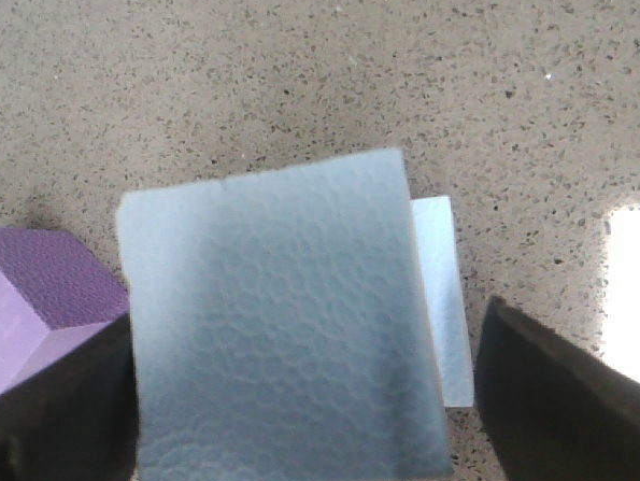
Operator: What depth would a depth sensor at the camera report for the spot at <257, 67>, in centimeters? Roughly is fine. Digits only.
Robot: 24
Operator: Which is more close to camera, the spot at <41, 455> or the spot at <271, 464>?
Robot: spot at <41, 455>
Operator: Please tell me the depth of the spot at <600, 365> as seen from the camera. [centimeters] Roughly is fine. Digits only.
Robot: 8
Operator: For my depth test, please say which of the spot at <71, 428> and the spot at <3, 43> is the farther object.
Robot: spot at <3, 43>
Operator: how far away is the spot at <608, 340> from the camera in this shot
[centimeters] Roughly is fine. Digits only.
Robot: 20
